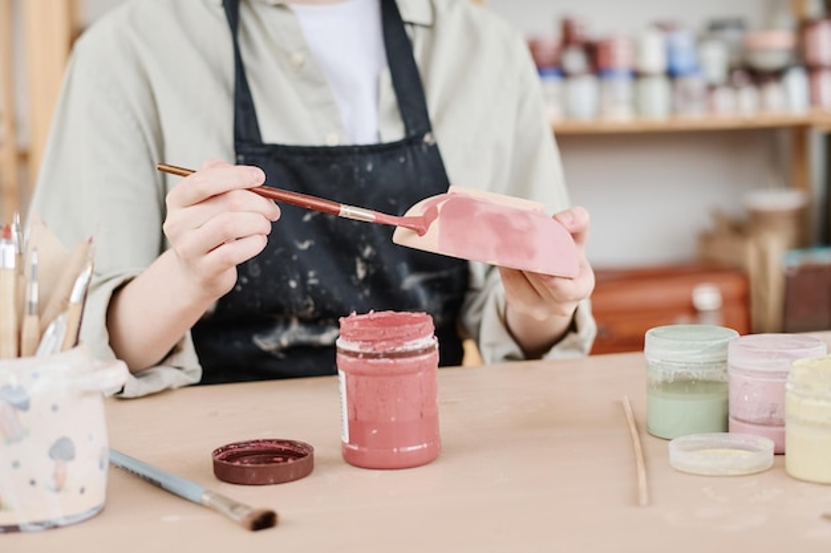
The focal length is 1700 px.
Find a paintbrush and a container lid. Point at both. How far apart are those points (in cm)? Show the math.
Paintbrush: at (323, 203), depth ≈ 108.7 cm
Container lid: at (721, 454), depth ≈ 103.8 cm
Gap across the image ≈ 29.1 cm
Depth gap = 108.7 - 103.8 = 4.9 cm
Distance = √(gap across the image² + depth gap²) = √(29.1² + 4.9²) = 29.5 cm
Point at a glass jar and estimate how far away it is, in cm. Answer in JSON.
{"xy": [388, 389], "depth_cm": 104.2}
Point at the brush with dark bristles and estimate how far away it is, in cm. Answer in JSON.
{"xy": [197, 493], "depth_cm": 98.4}
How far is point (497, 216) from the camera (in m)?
1.126
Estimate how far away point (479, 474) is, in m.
1.027
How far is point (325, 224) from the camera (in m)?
1.423
